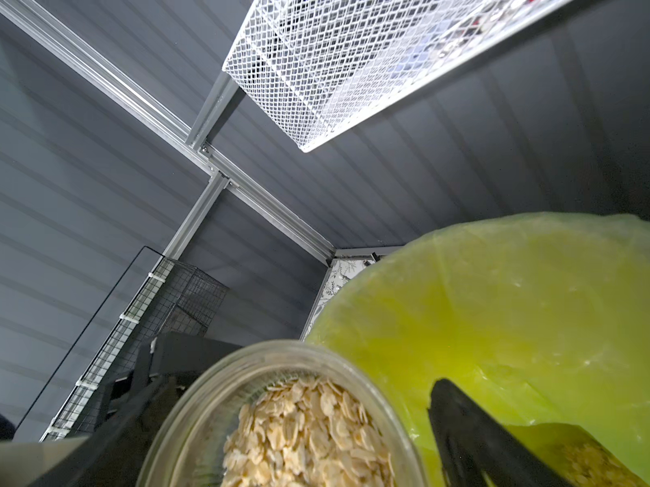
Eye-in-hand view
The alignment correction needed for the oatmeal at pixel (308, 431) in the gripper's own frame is 0.0 cm right and 1.2 cm down.
